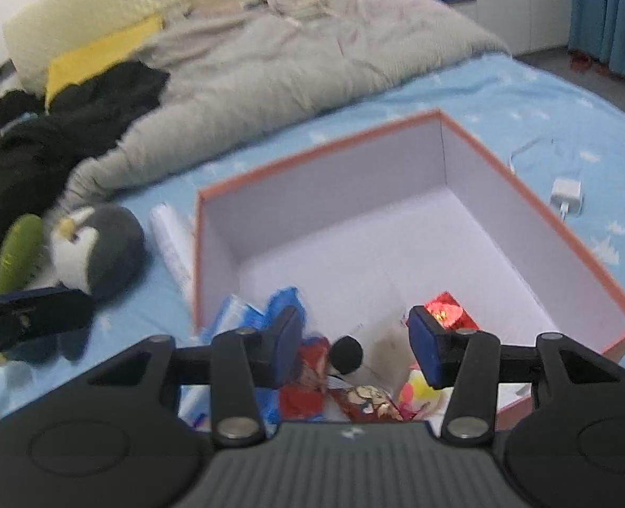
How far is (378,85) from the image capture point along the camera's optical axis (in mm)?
677

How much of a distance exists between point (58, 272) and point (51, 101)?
845mm

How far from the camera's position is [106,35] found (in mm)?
1471

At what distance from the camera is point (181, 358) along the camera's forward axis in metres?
0.089

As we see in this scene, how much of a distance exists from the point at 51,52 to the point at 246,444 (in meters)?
2.131

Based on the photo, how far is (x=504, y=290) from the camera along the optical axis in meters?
0.365

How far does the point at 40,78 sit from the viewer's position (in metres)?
1.481

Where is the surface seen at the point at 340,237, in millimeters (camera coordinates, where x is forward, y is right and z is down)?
(484, 34, -21)

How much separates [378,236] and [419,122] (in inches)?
5.73

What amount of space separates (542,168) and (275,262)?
1.267 ft

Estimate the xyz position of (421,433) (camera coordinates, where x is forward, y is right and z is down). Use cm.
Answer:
(5.7, 1.7, 2.9)

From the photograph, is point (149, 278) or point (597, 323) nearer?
point (597, 323)

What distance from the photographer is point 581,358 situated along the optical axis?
0.071 metres

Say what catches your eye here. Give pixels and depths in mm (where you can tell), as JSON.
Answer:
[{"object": "dark red snack packet", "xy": [369, 399], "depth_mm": 284}, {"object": "shiny red wrapper", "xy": [446, 309]}]

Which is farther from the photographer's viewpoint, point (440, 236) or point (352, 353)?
point (440, 236)

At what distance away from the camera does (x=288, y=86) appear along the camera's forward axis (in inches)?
25.46

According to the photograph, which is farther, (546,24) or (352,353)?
(546,24)

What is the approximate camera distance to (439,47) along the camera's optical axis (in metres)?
0.730
